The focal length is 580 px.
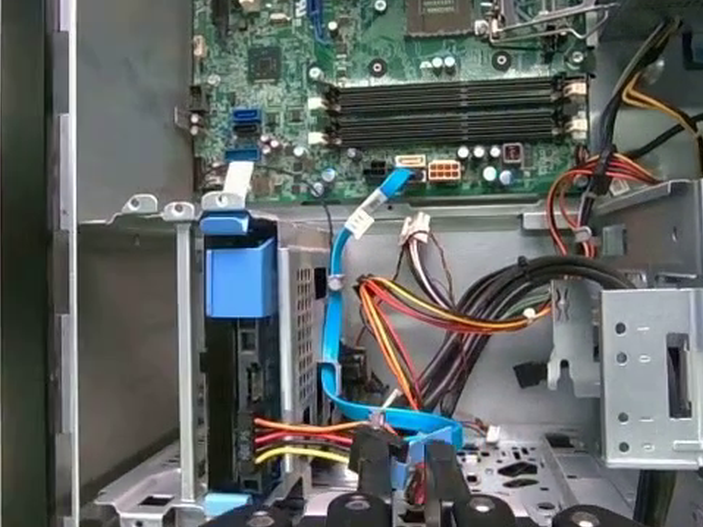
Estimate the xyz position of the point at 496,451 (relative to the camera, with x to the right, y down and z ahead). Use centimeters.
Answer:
(8.5, 10.9, 33.8)

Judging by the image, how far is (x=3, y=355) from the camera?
22.0 centimetres

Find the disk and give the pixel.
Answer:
[231, 382]

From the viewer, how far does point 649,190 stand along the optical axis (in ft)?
0.724

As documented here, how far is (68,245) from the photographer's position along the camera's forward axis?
0.732 ft

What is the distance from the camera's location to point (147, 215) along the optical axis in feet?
0.759

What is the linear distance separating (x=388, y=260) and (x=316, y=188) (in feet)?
0.207

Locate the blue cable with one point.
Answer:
(333, 323)

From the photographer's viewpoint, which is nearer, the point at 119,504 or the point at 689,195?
the point at 689,195

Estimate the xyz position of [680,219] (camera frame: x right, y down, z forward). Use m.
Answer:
(0.121, -0.016, 0.208)

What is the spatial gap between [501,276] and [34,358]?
0.718 ft

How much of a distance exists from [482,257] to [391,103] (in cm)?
10.9

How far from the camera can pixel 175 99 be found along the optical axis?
0.355 m

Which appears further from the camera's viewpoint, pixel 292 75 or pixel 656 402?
pixel 292 75

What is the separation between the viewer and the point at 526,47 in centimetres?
33.5

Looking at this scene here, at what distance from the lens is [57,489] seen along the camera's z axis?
222mm

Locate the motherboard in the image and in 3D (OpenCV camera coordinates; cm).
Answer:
(419, 44), at (4.1, -13.4, 34.8)

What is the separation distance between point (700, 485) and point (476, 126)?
21.6 centimetres

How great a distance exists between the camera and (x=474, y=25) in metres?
0.341

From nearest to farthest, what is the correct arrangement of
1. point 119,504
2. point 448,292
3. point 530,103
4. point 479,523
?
1. point 479,523
2. point 119,504
3. point 530,103
4. point 448,292
